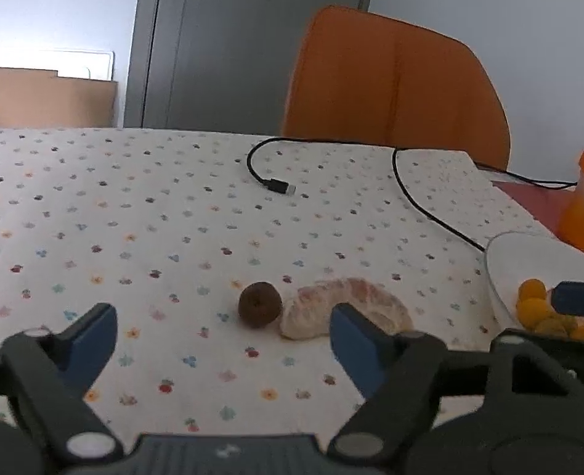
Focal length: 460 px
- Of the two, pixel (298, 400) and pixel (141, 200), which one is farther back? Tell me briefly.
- Pixel (141, 200), it's more distant.
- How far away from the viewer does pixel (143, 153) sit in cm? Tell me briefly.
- Close to 40.7 cm.
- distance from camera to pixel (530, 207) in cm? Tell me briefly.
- About 57.6 cm.
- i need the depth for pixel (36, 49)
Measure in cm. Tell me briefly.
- It's 130.9 cm away.
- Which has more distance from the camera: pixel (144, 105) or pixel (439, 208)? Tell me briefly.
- pixel (144, 105)
